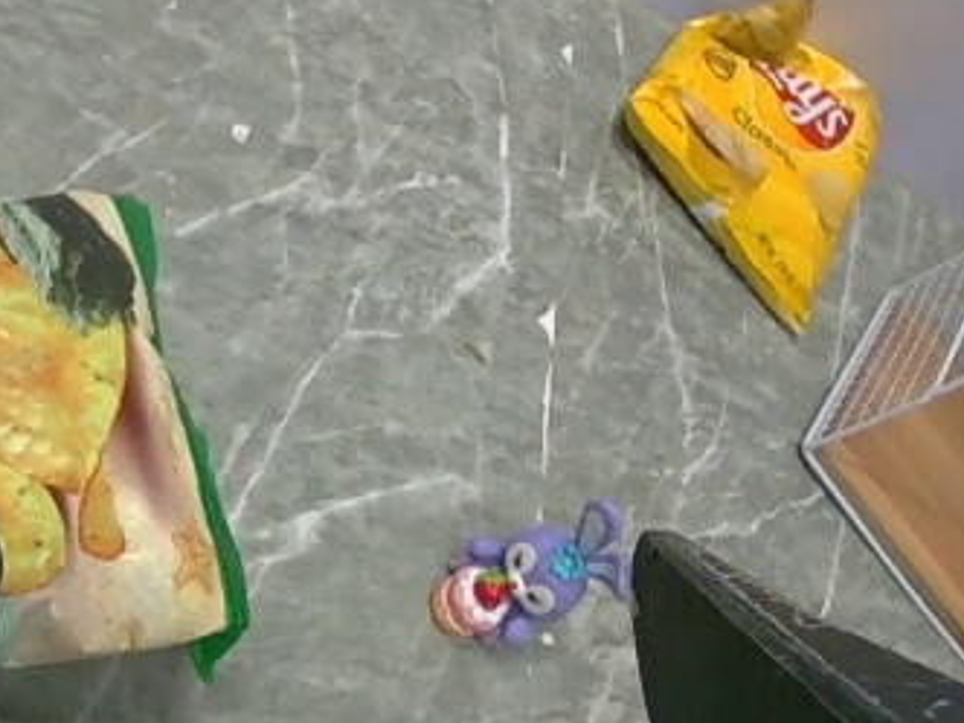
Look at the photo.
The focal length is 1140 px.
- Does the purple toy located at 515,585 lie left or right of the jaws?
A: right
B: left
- A: right
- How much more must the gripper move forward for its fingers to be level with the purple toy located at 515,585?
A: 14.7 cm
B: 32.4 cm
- A: 14.7 cm
